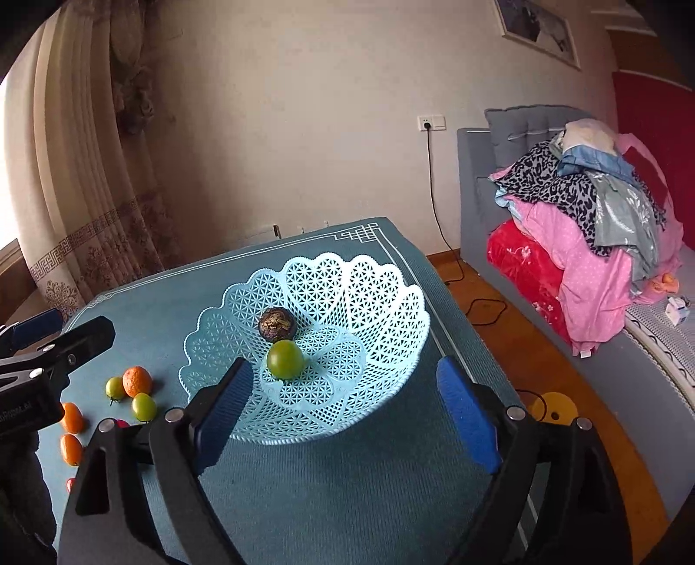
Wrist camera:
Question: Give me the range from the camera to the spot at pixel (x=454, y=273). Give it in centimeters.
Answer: The spot at pixel (x=454, y=273) sits about 161.4 cm away.

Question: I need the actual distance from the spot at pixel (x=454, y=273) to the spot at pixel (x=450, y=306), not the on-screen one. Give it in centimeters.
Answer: Straight line: 145.4 cm.

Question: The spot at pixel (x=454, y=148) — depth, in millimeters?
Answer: The spot at pixel (x=454, y=148) sits about 1362 mm away.

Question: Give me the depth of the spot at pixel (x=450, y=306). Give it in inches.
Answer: The depth is 11.2 in.

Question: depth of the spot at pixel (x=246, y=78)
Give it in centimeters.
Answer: Depth: 97.7 cm.

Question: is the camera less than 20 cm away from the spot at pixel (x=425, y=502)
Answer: yep

